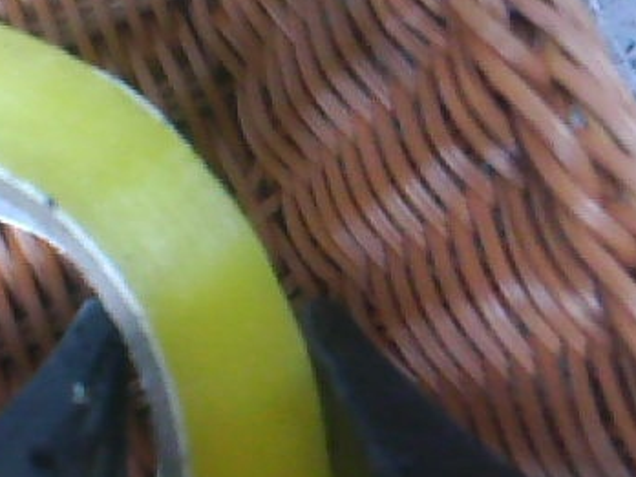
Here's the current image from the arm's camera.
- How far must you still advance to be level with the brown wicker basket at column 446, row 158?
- 2.4 cm
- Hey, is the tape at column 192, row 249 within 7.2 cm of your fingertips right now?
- yes
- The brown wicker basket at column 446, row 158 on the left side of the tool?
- no
